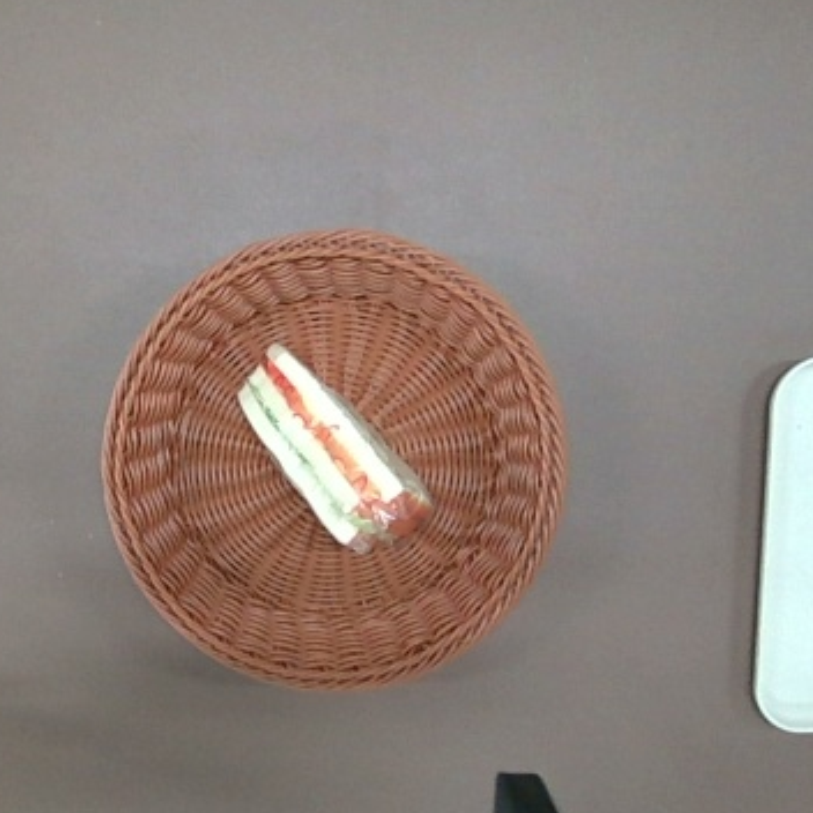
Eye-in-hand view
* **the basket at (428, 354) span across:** 29.2 cm
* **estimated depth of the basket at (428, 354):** 59.4 cm
